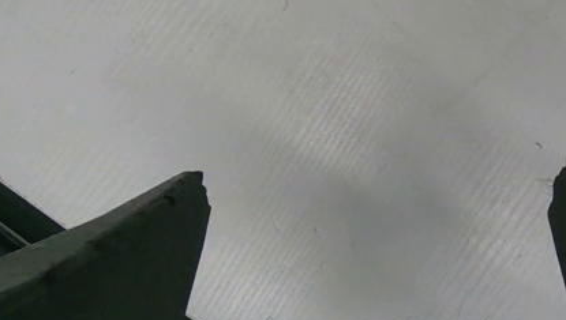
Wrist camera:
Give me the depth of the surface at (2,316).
77 millimetres
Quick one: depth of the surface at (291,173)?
321 millimetres
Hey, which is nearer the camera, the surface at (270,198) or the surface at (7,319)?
the surface at (7,319)
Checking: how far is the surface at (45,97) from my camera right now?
347 millimetres
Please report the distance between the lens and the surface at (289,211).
321 millimetres
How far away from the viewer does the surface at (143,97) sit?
336 millimetres
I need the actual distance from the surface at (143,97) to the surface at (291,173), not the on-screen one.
91 millimetres
